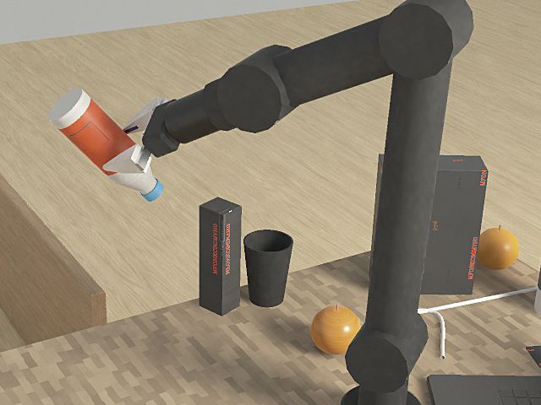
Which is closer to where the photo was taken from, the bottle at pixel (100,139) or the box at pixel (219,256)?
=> bottle
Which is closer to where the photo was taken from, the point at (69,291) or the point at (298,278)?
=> point at (298,278)
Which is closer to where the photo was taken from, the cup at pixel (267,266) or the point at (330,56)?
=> point at (330,56)
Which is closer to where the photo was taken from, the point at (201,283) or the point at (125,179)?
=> point at (125,179)
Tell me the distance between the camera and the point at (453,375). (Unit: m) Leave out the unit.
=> 1.42
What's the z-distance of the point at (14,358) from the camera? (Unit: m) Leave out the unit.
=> 1.45
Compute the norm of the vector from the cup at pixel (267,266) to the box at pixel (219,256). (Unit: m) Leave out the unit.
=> 0.08
